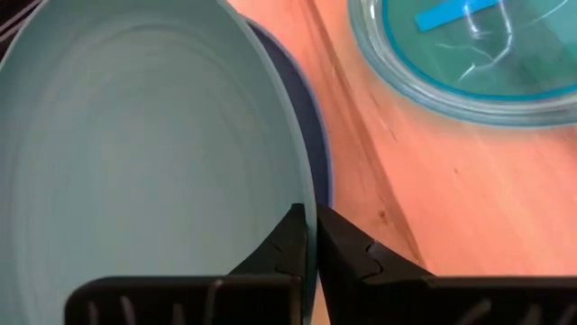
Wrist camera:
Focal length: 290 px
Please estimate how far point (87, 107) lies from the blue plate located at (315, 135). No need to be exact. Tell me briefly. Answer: The straight-line distance between point (87, 107) and the blue plate located at (315, 135) is 5 inches.
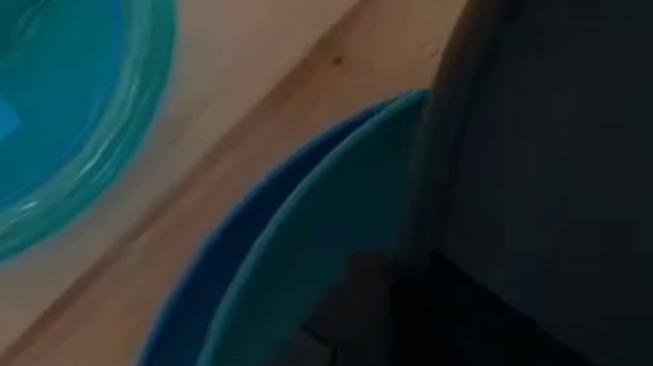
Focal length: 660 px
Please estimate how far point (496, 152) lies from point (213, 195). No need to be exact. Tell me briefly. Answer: The straight-line distance between point (496, 152) and point (213, 195) is 5 inches.
